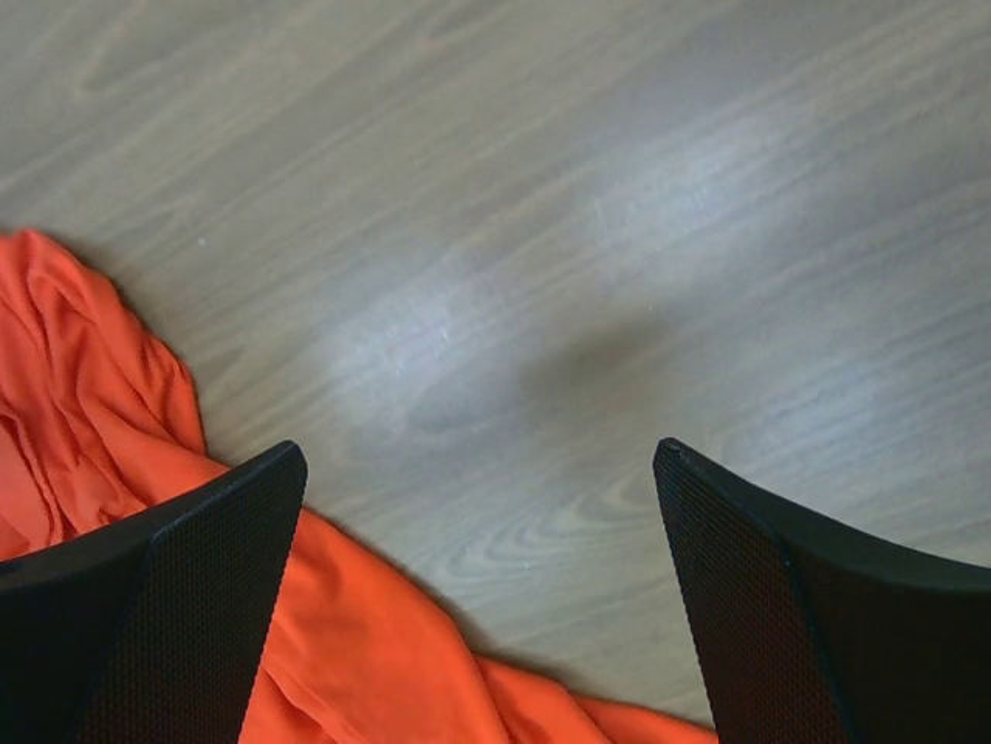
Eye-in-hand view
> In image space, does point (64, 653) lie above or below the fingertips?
below
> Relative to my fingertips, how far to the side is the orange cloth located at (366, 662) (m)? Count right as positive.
-0.055
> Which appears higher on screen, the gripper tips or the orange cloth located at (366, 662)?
the gripper tips
